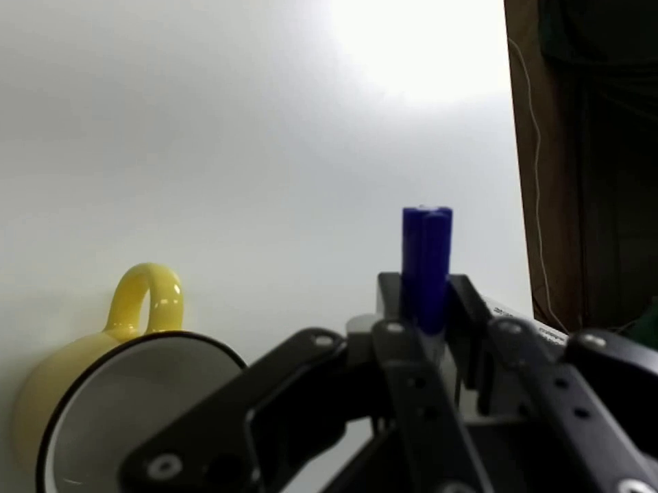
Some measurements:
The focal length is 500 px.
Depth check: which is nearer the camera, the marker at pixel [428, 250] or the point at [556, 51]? marker at pixel [428, 250]
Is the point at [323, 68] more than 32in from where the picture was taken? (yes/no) No.
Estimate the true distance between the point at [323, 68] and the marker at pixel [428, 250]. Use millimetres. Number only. 298
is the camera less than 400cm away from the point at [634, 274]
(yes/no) Yes.
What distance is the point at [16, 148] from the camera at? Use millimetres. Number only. 259
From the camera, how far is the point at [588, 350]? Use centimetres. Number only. 11.6
